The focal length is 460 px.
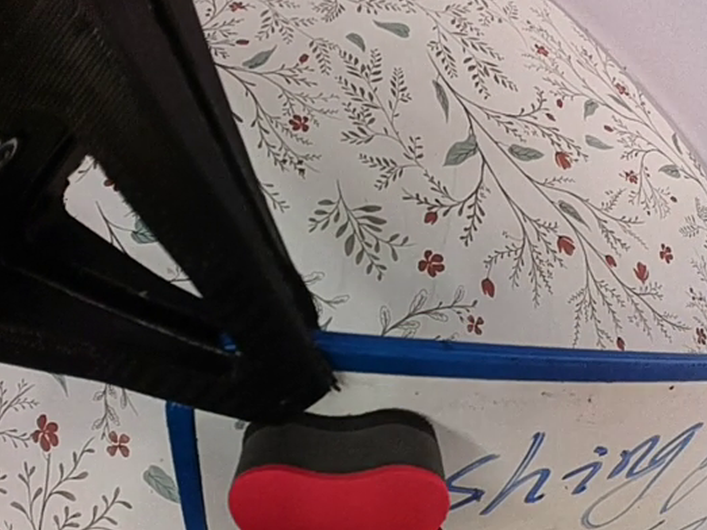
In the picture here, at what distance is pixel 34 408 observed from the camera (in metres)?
0.208

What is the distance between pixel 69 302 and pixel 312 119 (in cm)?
26.0

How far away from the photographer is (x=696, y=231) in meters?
0.335

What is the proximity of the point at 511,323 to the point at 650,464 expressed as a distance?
0.173m

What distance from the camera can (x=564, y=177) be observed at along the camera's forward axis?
0.323 meters

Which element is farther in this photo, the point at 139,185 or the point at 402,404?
the point at 402,404

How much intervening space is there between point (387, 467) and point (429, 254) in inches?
8.60

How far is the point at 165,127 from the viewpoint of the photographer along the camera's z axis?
44 millimetres

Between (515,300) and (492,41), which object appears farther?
(492,41)

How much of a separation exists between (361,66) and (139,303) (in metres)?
0.299

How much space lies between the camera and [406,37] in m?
0.348

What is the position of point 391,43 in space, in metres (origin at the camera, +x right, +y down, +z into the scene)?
(0.031, -0.178, 0.342)

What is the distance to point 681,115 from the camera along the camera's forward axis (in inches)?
15.37

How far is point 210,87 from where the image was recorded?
2.59 inches

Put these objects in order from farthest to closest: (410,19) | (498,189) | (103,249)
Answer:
(410,19)
(498,189)
(103,249)

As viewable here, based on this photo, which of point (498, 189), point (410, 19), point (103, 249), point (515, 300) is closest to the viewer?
point (103, 249)

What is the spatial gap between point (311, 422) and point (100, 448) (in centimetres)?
19.5

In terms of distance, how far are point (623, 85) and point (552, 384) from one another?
0.429 metres

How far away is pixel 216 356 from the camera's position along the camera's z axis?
0.240 feet

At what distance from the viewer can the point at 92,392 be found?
0.218 m

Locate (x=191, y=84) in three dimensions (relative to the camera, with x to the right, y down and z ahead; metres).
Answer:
(-0.024, -0.027, 0.062)

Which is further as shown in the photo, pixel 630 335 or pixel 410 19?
pixel 410 19

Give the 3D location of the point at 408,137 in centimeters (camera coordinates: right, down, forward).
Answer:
(3.8, -8.8, 30.9)
